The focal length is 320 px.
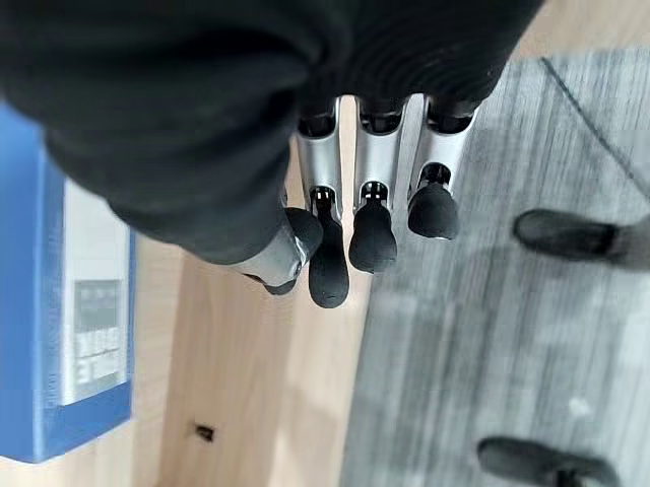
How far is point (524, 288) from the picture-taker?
1.647 ft

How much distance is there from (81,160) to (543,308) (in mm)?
603

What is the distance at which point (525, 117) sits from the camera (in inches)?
19.85

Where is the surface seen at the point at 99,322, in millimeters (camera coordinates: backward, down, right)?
(-184, 37, -122)

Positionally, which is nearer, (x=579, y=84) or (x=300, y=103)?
(x=300, y=103)

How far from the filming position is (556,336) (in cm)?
48.6

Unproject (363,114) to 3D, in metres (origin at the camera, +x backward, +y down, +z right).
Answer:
(-0.114, -0.052, 0.019)

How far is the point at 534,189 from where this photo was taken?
49.9cm

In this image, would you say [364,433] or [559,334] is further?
[364,433]

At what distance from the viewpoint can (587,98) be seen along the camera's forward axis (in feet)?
1.555

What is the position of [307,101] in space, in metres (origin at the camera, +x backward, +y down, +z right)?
(-0.080, -0.039, -0.001)

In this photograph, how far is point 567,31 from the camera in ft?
1.255

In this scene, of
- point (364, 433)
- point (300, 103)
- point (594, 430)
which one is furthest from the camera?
point (364, 433)

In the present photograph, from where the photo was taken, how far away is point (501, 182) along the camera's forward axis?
0.515 meters

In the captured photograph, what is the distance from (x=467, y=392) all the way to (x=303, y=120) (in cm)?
56.6

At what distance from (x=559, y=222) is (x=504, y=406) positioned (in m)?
0.301

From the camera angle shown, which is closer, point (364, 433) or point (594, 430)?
point (594, 430)

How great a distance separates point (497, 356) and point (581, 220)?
24.2 centimetres

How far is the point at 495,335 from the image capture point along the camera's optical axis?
1.692 ft

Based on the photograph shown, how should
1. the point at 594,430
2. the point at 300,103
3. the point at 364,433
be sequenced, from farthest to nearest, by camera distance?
the point at 364,433 → the point at 594,430 → the point at 300,103

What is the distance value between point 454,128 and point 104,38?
110 millimetres

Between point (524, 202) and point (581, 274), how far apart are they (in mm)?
134

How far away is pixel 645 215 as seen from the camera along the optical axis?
446mm
